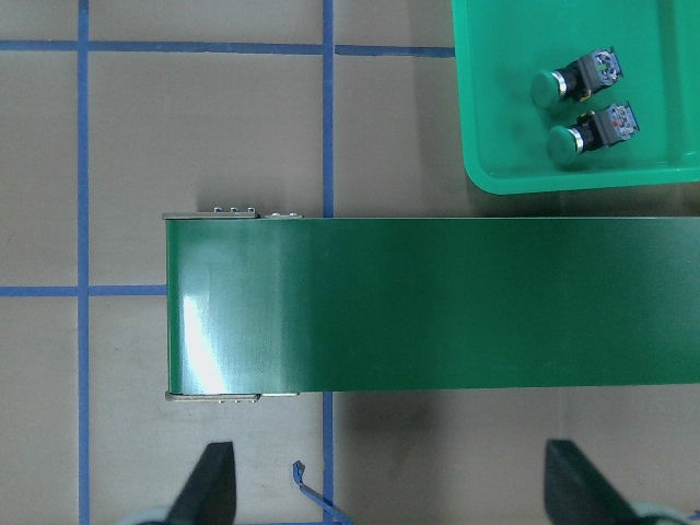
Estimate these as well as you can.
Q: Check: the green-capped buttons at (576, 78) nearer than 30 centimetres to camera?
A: No.
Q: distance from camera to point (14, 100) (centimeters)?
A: 49.1 centimetres.
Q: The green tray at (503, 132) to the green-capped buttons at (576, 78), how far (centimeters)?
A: 8.3 centimetres.
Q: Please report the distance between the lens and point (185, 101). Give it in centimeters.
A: 49.9 centimetres.
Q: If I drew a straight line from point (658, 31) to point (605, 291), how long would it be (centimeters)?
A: 29.0 centimetres.
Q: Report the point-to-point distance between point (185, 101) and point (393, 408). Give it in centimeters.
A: 36.9 centimetres.
